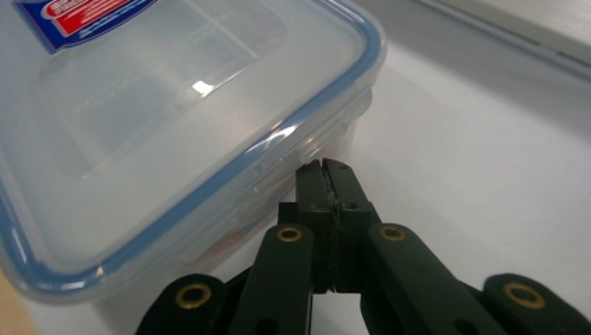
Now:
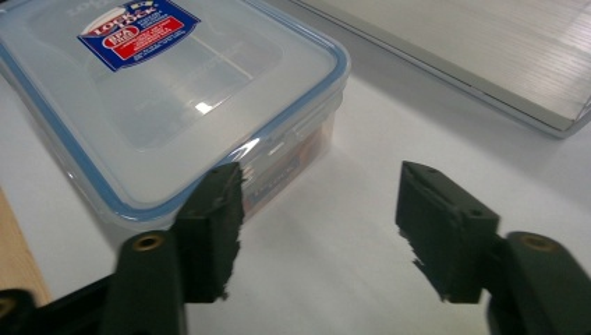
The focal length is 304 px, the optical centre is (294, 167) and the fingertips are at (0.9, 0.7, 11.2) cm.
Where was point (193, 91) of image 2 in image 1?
[178, 70]
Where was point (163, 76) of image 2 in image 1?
[136, 50]
